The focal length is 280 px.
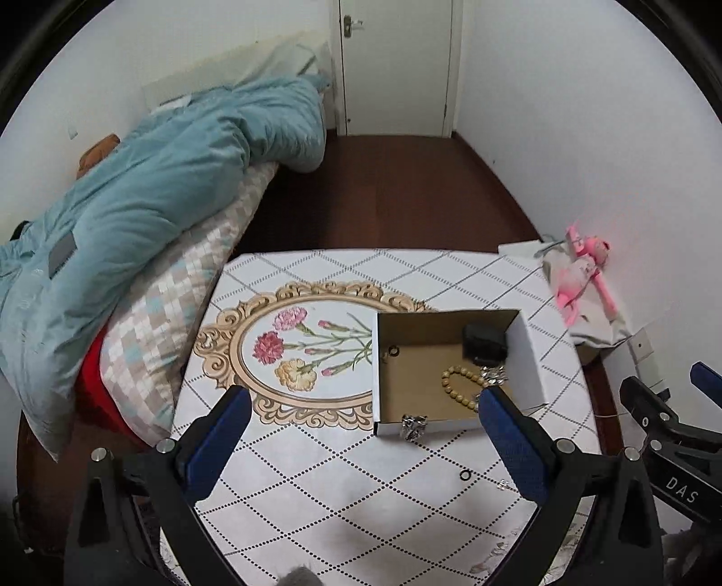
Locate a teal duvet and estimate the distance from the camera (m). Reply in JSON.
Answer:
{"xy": [148, 194], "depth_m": 0.339}

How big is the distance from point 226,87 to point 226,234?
5.926 ft

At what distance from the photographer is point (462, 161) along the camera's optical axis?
64.07 inches

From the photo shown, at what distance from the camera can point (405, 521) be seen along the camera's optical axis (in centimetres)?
22.2

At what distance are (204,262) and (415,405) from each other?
0.42 m

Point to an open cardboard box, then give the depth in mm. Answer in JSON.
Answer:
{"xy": [528, 356], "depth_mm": 267}

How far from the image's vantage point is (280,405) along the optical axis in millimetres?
303

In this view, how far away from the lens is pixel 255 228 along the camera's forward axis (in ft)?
3.97

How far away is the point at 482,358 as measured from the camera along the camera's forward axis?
0.32 meters

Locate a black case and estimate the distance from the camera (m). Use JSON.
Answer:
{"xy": [485, 345], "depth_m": 0.298}

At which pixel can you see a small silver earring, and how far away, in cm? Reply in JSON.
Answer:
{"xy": [503, 485], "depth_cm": 23.5}

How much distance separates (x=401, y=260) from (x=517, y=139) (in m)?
1.22

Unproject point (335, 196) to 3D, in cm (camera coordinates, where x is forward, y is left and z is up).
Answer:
(134.5, 14.0, 56.7)

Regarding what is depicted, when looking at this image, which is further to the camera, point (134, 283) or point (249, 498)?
point (134, 283)

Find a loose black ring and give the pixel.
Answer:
(465, 474)

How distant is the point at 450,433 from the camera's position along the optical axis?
0.28 metres

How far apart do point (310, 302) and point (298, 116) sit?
0.94 metres

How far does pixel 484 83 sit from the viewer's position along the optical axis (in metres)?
1.17

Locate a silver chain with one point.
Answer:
[414,426]

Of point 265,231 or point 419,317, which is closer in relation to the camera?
point 419,317

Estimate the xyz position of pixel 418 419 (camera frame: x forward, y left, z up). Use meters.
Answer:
(0.226, -0.048, -0.099)

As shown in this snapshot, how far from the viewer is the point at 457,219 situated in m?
1.22

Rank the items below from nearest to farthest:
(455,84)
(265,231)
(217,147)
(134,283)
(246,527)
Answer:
1. (246,527)
2. (134,283)
3. (217,147)
4. (265,231)
5. (455,84)
